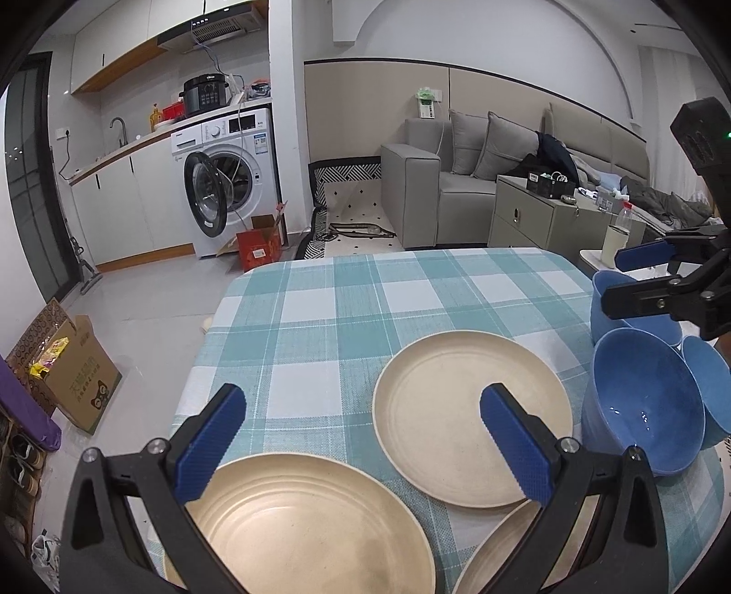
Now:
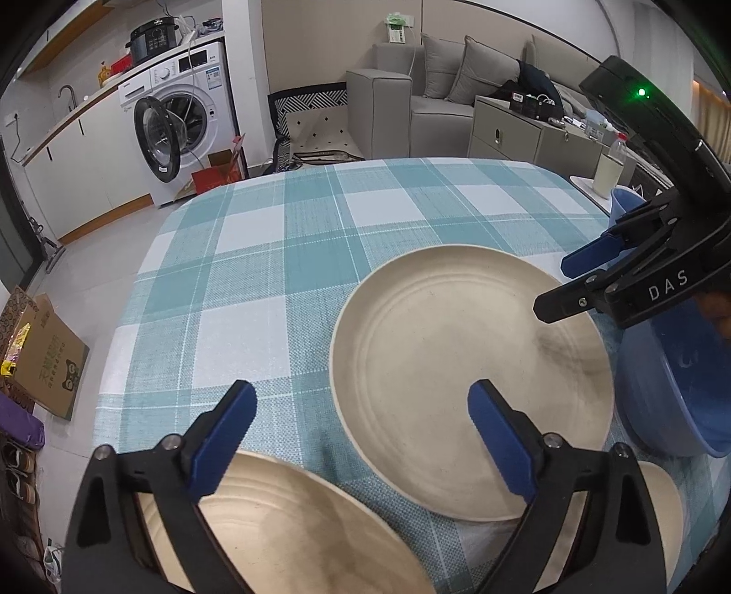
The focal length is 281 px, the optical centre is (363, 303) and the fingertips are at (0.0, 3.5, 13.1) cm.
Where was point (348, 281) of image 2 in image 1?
[385, 354]
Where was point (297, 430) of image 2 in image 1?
[345, 449]
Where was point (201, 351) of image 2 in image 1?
[273, 393]
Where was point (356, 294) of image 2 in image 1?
[390, 363]
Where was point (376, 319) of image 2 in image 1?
[403, 381]
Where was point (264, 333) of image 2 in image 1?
[323, 385]
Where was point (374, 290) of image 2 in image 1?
[403, 361]
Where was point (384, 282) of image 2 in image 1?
[411, 355]
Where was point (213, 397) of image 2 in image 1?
[283, 425]
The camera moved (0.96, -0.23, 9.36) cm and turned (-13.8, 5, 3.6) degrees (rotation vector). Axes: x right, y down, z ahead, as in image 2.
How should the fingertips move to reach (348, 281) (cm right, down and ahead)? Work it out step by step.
Match in image 1: (385, 354)
Lens distortion: too large to triangulate
Depth by eye ≈ 23.0 cm
Right of the camera = (x − centre x) × depth / focal length = (348 − 363) × 23.0 / 281 = -1.2 cm
Down from the camera = (y − centre y) × depth / focal length = (281 − 303) × 23.0 / 281 = -1.8 cm
From the fingertips = (right, down, depth) − fingertips = (-1.2, -1.8, 23.0) − (0.0, 3.5, 13.1) = (-1.2, -5.3, 9.9) cm
Would closing now pinch that exact spot? no
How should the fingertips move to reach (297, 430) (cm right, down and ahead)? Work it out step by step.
Match in image 1: (345, 449)
Lens distortion: too large to triangulate
Depth by eye ≈ 15.2 cm
Right of the camera ≈ -3.9 cm
Down from the camera ≈ 7.5 cm
From the fingertips = (right, down, depth) − fingertips = (-3.9, 7.5, 15.2) − (0.0, 3.5, 13.1) = (-3.9, 4.0, 2.1) cm
Would closing now pinch that exact spot? no
